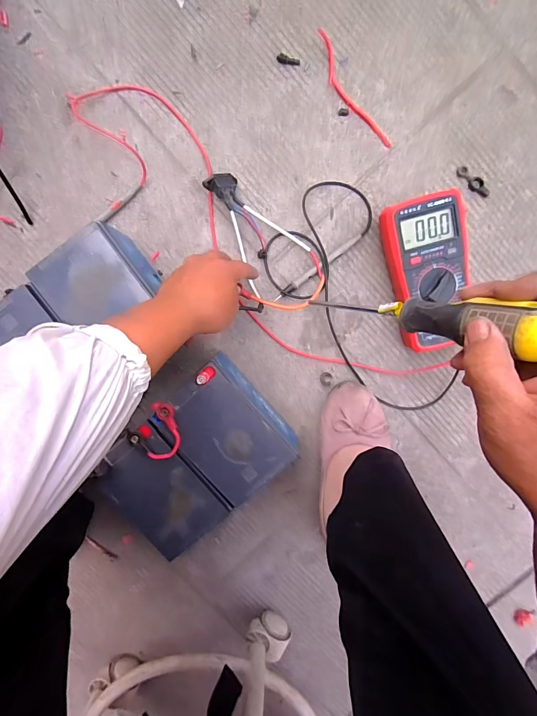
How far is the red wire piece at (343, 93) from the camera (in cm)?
45.9
